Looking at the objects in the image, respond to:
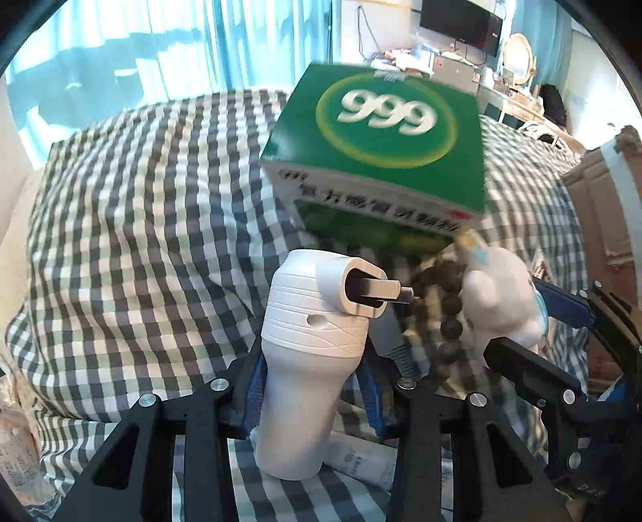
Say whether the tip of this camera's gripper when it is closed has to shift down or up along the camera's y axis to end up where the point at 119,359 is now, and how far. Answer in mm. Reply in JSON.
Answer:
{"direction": "down", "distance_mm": 23}

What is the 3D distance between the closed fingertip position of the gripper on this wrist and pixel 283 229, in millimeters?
74

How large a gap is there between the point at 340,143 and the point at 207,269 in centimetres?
12.0

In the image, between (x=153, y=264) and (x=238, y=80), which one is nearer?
(x=153, y=264)

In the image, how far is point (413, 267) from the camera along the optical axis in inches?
5.97

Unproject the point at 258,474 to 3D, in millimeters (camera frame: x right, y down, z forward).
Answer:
(-26, 98, 92)

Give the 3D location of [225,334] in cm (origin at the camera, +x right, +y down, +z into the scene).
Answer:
(-5.7, 3.9, 15.6)

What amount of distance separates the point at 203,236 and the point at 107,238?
0.277 feet

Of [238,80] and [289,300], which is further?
[238,80]

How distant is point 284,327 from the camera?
83 millimetres

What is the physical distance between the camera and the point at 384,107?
88 millimetres

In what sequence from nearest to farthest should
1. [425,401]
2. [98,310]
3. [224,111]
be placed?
[425,401]
[98,310]
[224,111]

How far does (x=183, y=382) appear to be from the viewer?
0.438 feet

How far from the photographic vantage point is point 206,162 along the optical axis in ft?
0.603

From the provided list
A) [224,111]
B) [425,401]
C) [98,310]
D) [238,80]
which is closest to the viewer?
[425,401]

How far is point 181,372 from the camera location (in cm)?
13.9

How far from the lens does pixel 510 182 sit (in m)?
0.154

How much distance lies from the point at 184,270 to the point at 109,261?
0.215 ft

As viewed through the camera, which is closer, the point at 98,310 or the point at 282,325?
the point at 282,325

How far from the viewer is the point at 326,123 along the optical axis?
0.089 meters

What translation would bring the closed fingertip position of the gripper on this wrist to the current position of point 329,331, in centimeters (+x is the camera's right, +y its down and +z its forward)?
(0.6, -1.6, -5.0)

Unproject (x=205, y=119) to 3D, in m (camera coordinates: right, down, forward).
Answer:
(-0.111, -0.164, 0.205)

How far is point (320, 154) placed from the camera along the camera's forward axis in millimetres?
88

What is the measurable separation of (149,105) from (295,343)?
12.99 inches

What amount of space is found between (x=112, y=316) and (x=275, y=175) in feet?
0.493

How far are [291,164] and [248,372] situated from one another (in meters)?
0.079

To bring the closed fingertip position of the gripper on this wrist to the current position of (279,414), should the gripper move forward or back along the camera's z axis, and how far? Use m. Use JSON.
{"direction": "back", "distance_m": 0.044}
